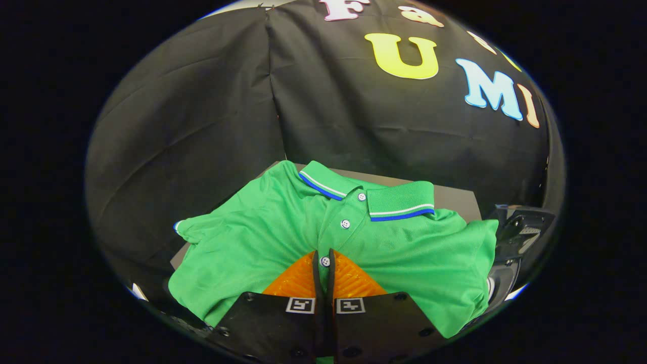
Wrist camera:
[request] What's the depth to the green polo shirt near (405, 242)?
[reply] Relative to the camera, the green polo shirt near (405, 242) sits at a depth of 15.1 centimeters.
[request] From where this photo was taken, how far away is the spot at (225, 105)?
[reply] Seen from the camera, the spot at (225, 105) lies at a depth of 47.1 centimeters.
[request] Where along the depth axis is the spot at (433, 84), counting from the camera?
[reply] In camera coordinates, the spot at (433, 84) has a depth of 46.5 centimeters.
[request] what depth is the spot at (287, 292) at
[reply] The camera depth at the spot at (287, 292) is 7.7 centimeters.
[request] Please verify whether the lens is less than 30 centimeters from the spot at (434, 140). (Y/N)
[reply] N.
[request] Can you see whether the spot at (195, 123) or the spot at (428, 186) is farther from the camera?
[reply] In this photo, of the spot at (195, 123) and the spot at (428, 186), the more distant one is the spot at (195, 123).
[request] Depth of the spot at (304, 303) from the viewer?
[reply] The depth of the spot at (304, 303) is 6.2 centimeters.
